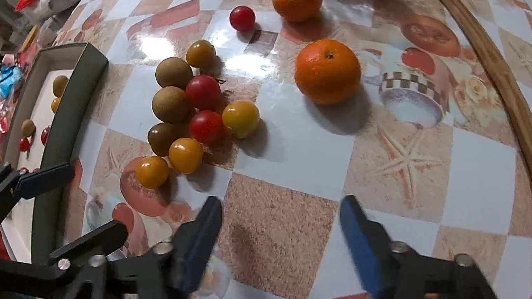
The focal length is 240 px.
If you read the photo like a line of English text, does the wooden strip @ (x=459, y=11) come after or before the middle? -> after
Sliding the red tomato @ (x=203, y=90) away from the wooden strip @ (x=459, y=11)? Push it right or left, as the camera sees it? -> left
